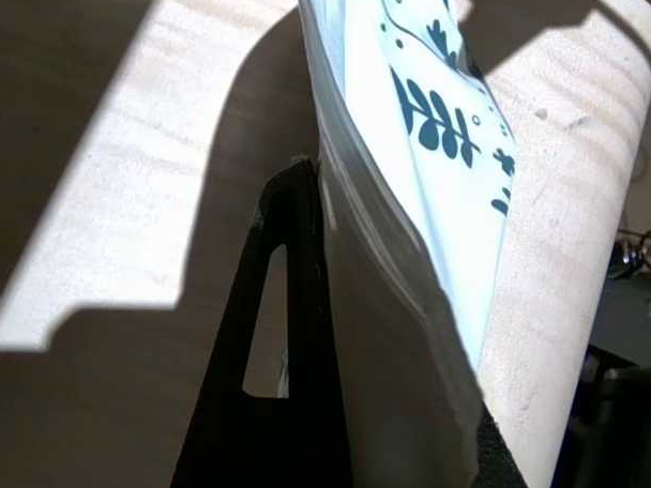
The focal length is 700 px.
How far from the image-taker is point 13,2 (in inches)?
8.92

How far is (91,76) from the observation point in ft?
0.76

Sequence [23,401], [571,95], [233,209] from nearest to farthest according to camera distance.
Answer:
[23,401], [233,209], [571,95]

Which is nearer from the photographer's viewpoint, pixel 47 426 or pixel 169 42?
pixel 47 426

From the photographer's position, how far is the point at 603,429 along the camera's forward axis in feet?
1.80

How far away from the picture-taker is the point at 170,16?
0.24 meters

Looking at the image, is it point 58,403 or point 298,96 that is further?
point 298,96

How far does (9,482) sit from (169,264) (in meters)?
0.08

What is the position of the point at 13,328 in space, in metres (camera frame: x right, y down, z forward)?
(-0.098, 0.027, 0.209)

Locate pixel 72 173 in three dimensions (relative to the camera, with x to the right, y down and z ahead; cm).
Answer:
(-8.5, -2.3, 22.3)

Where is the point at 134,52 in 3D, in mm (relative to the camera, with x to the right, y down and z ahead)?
(-68, -68, 236)

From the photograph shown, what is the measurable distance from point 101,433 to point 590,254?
188mm

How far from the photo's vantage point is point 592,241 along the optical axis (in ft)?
0.89

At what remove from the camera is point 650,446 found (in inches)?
18.70

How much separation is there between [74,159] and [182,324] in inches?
2.61

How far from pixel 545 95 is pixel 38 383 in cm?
21.3

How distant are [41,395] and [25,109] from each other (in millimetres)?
94

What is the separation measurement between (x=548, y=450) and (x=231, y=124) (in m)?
0.16

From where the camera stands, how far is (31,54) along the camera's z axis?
22.6cm

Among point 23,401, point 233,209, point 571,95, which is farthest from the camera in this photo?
point 571,95

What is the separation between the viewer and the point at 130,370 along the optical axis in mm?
217

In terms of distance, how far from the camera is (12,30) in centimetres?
22.5
